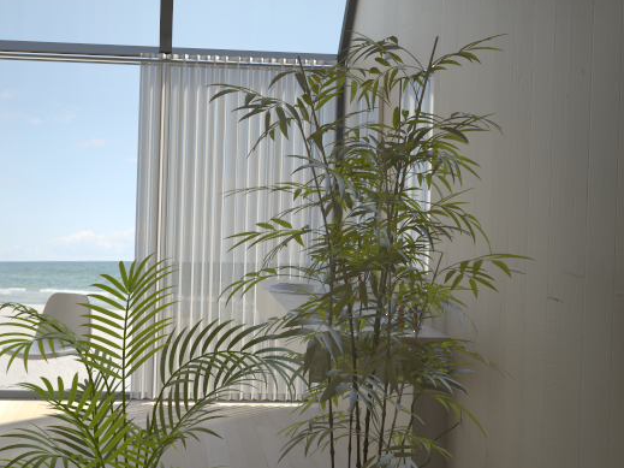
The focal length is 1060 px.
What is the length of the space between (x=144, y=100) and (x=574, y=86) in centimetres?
387

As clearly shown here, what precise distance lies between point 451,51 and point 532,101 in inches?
38.5

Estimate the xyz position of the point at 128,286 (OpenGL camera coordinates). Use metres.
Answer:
(-0.45, -0.13, -2.59)

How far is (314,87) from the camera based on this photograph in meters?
2.61

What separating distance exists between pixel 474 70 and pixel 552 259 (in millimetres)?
1032

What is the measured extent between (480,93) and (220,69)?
2.95m

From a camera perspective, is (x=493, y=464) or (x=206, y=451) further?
(x=206, y=451)

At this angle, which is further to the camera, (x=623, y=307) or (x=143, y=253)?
(x=143, y=253)

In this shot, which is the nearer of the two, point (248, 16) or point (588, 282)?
point (588, 282)

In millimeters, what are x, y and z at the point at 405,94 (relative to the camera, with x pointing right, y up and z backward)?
(431, 644, -4904)

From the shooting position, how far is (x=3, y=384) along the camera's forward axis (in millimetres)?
16349

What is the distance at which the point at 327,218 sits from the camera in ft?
21.3

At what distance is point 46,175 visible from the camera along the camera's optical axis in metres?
16.3

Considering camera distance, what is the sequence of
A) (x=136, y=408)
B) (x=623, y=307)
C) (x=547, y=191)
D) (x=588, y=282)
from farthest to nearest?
1. (x=136, y=408)
2. (x=547, y=191)
3. (x=588, y=282)
4. (x=623, y=307)

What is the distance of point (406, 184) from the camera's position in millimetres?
4843

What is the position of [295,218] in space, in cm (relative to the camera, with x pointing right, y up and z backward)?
(-10, 10, -649)

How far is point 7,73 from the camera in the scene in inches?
635

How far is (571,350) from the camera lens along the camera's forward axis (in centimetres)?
286

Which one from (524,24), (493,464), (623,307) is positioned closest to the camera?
(623,307)

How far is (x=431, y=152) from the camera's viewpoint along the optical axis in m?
2.77

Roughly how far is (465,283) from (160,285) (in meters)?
2.95

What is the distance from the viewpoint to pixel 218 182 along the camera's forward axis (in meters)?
6.42

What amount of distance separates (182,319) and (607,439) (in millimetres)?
4095
